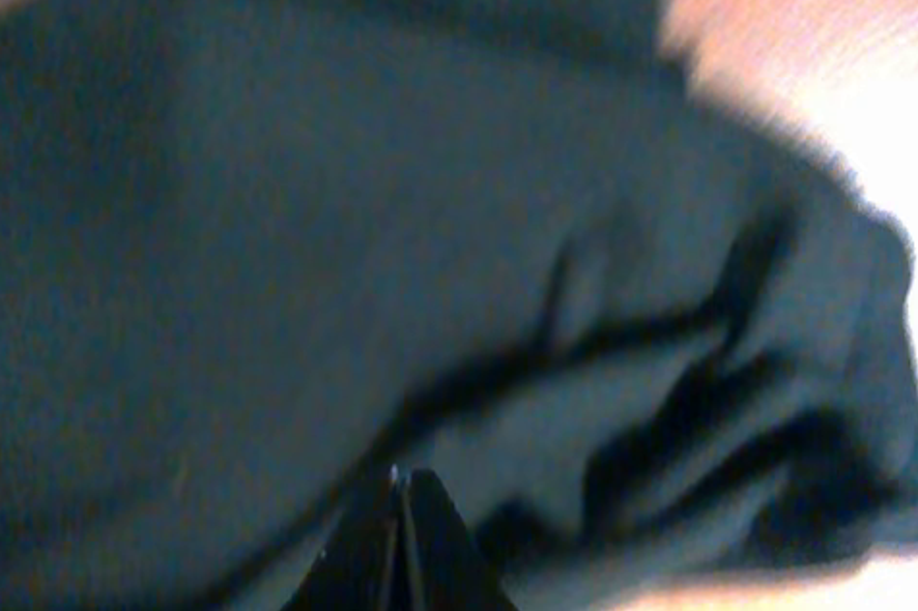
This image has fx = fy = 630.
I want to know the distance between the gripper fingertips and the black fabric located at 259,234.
Approx. 16.5 cm.
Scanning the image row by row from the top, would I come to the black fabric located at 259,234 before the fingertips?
Yes.
